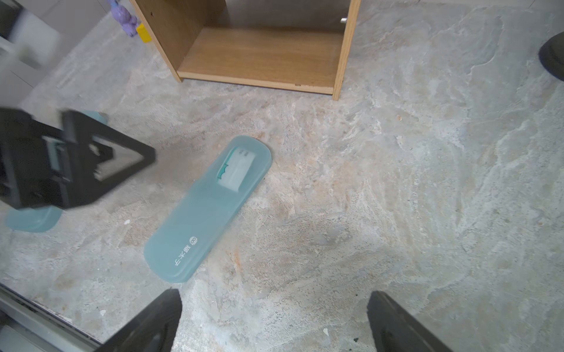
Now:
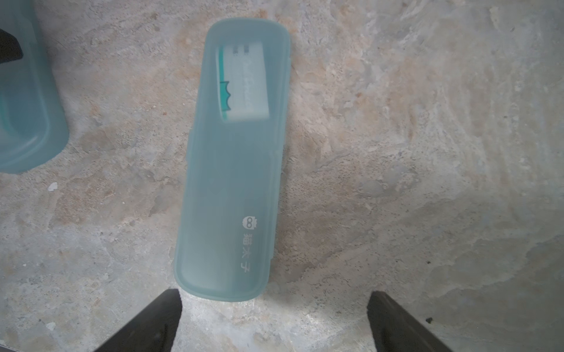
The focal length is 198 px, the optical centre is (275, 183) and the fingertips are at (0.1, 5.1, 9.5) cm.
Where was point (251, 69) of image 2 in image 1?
[242, 164]
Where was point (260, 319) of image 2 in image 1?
[236, 324]
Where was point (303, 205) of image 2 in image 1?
[274, 246]
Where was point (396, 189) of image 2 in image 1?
[335, 241]
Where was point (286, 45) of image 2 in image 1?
[267, 154]
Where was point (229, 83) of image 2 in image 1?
[228, 166]
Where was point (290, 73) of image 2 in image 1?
[272, 166]
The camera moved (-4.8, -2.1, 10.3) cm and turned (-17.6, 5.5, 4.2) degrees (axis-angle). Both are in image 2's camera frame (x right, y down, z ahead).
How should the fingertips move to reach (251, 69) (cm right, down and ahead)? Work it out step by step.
Same point in image 1: (242, 164)
Lens distortion: small, but non-square pixels can throw off triangulation
Depth: about 17.4 cm
Right of the camera: about -2.0 cm
Down from the camera: about -9.3 cm
From the fingertips = (right, down, depth) - fingertips = (-2.0, -9.3, 17.4) - (0.1, 5.1, 9.5) = (-2.1, -14.4, 7.9) cm
Between the fingers? no
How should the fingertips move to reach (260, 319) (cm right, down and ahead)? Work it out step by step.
Same point in image 1: (236, 324)
Lens distortion: small
Without the rotation = (236, 324) rotated by (17.6, -5.5, -4.2) degrees = (230, 251)
Disparity in y = 251 - 319 = -68 px
Pixels from centre = 251 - 183 = 68 px
Depth = (focal length * move down - pixels from centre * move ahead) / disparity = (198 * (-2.1) - 68 * 10.3) / (-68) = (-415.8 - 700.4) / (-68) = -1116.2 / (-68) = 16.4 cm
Right of the camera: about -1.2 cm
Down from the camera: about 10.5 cm
From the fingertips = (right, down, depth) - fingertips = (-1.2, 10.5, 16.4) - (0.1, 5.1, 9.5) = (-1.3, 5.4, 6.9) cm
Between the fingers? no
